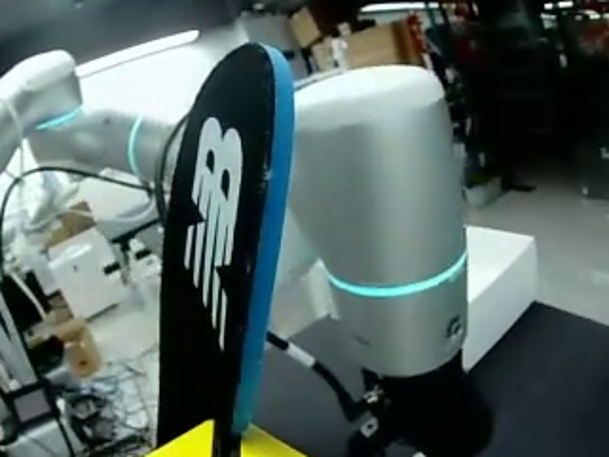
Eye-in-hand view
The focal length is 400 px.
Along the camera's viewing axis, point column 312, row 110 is 0.211 meters out.
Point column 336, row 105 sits 0.204 meters from the camera.
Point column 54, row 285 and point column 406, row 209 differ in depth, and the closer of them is point column 406, row 209.
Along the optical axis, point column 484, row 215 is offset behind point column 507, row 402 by 2.745 meters.
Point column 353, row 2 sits 4.837 meters from the camera.
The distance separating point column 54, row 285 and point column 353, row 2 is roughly 5.235 meters.
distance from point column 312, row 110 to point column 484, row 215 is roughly 3.461 meters
